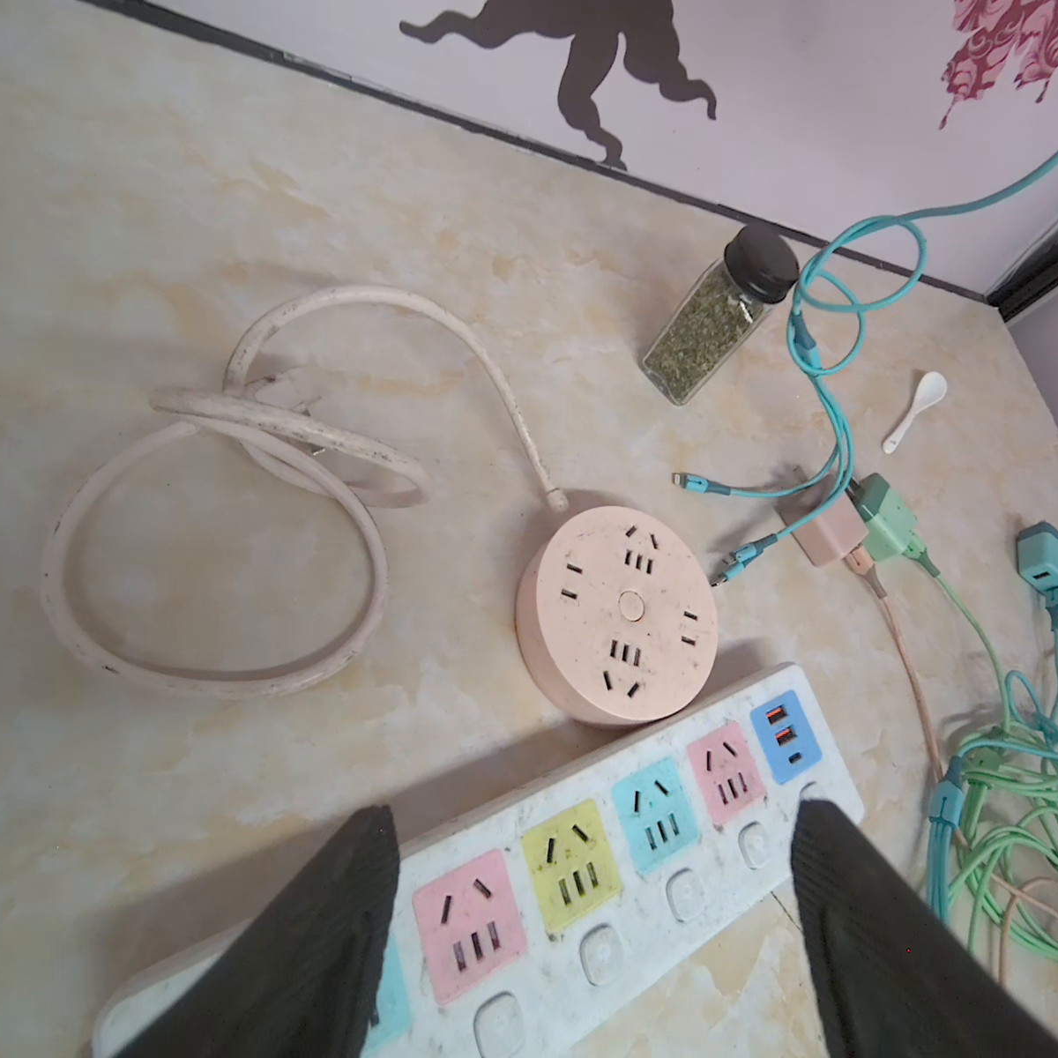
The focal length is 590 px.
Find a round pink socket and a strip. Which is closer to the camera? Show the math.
Round pink socket: pixel (618, 614), depth ≈ 28.4 cm
Strip: pixel (689, 892), depth ≈ 24.3 cm
Comparison: 24.3 < 28.4
Closer to the camera: strip
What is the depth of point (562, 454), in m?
0.344
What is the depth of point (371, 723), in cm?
24.6
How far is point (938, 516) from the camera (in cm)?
48.2
